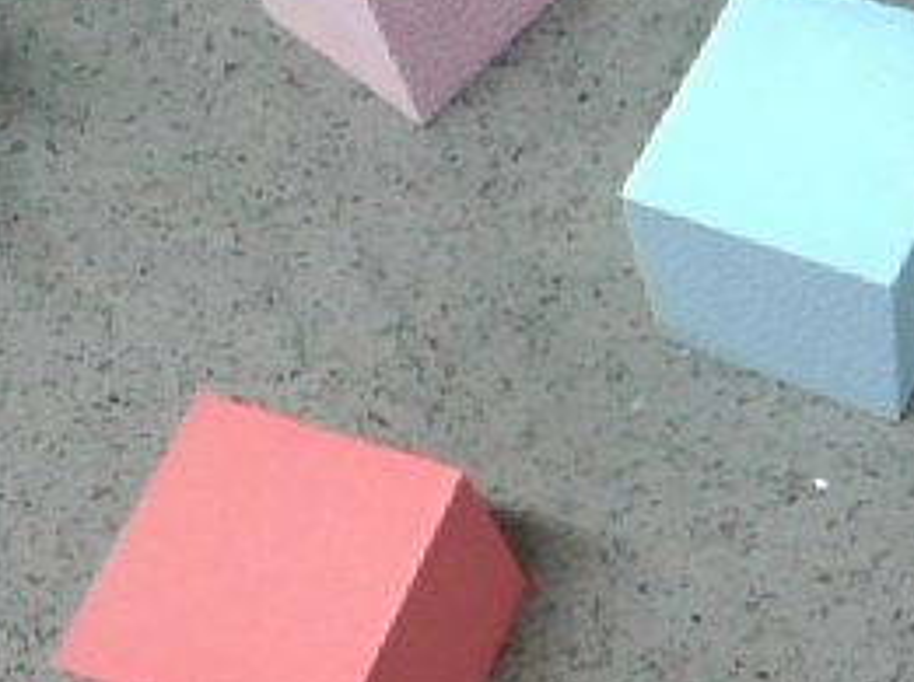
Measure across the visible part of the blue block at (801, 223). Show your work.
Actual size ≈ 8.1 cm
Edges: (747, 366), (885, 7)
Size in the image = √((885 − 747)² + (366 − 7)²) = 385 px
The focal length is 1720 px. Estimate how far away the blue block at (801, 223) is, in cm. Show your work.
Depth = focal length × actual size ÷ size in the image = 1720 × 8.1 ÷ 385 = 36.2 cm
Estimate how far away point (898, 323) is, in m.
0.34
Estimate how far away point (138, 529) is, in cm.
33.3
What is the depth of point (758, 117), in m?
0.34
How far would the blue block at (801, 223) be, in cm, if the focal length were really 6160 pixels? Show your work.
Depth = focal length × actual size ÷ size in the image = 6160 × 8.1 ÷ 385 = 129.6 cm
